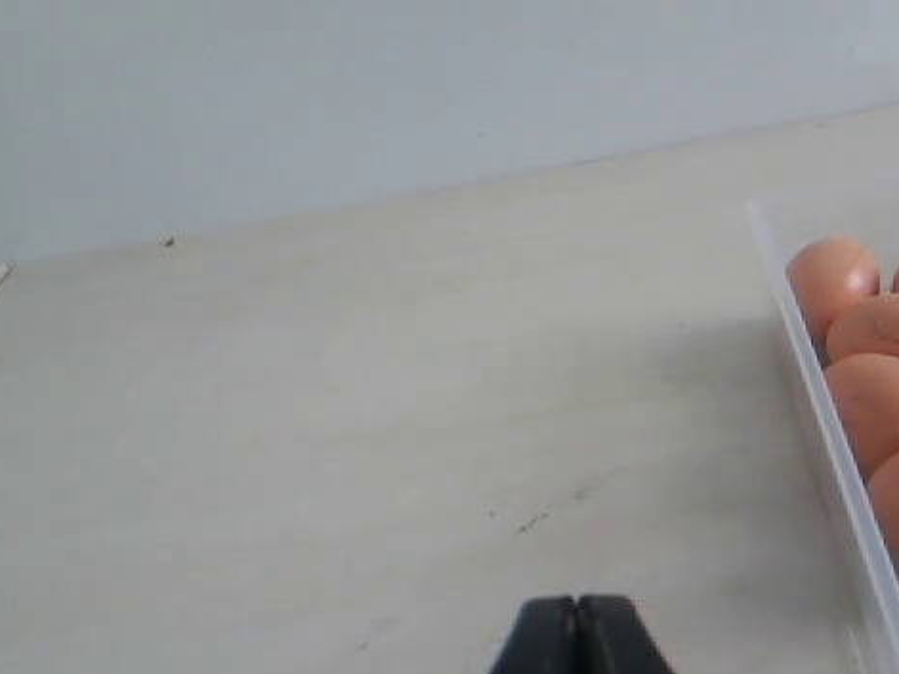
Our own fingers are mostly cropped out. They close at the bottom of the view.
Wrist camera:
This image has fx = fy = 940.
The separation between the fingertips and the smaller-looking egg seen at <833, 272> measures 31.2 centimetres.
